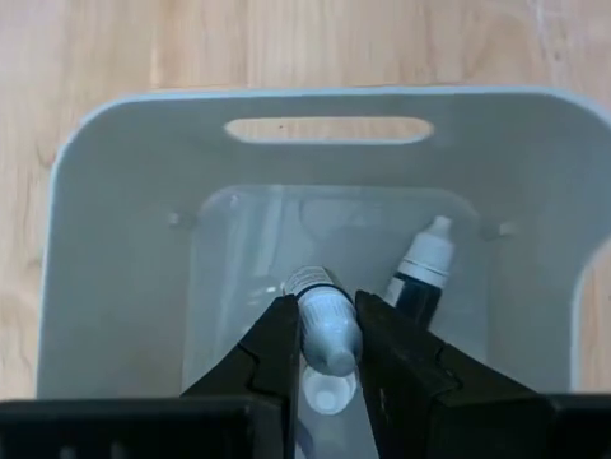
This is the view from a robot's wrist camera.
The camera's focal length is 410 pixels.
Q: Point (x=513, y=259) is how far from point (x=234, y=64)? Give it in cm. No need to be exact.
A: 14
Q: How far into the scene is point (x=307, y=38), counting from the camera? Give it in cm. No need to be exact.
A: 18
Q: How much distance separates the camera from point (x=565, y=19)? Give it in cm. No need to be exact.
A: 17
